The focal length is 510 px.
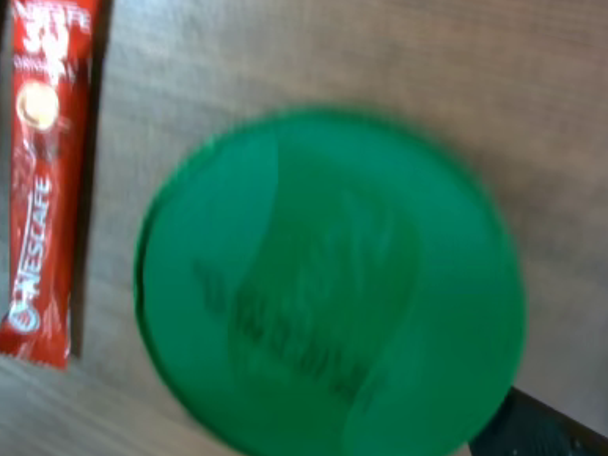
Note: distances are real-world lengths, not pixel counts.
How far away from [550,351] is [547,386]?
0.011 m

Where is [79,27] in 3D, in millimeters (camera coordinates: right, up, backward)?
(-76, 68, -161)

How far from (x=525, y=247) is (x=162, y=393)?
0.455 ft

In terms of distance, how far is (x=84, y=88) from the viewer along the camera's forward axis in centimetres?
16.8

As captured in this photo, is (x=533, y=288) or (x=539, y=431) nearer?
(x=539, y=431)

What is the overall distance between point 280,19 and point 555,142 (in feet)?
0.282

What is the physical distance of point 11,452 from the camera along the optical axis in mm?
223

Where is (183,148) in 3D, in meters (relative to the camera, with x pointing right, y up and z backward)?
(-0.042, 0.027, -0.172)

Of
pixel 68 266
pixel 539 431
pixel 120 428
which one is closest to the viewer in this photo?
pixel 539 431

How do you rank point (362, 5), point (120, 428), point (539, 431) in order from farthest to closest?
point (120, 428) > point (362, 5) > point (539, 431)

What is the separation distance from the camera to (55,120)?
0.166 metres

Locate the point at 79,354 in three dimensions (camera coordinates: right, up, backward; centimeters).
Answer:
(-9.3, -5.3, -20.1)

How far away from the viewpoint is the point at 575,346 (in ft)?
0.534

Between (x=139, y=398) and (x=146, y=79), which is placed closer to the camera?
(x=146, y=79)

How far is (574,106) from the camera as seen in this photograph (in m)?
0.148

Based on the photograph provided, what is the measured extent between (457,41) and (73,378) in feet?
0.625

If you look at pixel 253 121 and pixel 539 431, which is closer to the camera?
pixel 539 431

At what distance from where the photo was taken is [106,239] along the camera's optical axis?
0.610 feet

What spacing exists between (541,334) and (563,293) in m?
0.014

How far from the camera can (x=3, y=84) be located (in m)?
0.180

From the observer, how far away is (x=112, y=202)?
0.182 metres

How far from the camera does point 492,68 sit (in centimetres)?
14.9

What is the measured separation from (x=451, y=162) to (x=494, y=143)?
0.040 ft
